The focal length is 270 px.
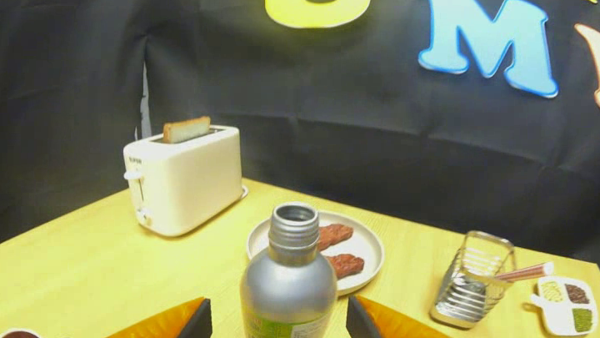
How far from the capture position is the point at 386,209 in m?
0.599

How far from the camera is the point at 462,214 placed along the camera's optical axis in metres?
0.514

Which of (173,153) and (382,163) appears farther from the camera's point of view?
(382,163)

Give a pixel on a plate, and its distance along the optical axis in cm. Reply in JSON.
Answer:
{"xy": [366, 240], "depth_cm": 37.9}

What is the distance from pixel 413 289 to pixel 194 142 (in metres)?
0.415

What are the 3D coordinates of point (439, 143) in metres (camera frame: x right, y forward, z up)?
(0.287, 0.511, 0.065)

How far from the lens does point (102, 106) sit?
762mm

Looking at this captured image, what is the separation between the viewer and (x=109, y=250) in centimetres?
35.5

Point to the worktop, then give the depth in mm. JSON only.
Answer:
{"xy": [91, 269], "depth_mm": 301}

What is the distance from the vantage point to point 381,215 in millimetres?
485

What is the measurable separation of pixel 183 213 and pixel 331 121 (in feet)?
1.284

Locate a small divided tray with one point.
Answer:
(566, 305)

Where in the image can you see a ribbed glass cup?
(474,290)

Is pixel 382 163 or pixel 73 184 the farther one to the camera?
pixel 73 184

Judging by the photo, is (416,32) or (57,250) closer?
(57,250)

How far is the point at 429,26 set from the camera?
0.449 meters

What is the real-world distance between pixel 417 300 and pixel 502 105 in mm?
448

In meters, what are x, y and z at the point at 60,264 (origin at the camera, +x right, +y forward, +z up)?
(-0.404, 0.299, -0.172)

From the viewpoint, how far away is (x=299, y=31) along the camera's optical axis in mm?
591

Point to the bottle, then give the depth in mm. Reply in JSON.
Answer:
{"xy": [287, 295], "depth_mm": 123}

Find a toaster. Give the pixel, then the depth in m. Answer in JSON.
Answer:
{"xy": [182, 178], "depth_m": 0.412}

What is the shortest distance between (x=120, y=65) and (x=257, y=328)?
1.059m

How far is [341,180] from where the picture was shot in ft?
2.100
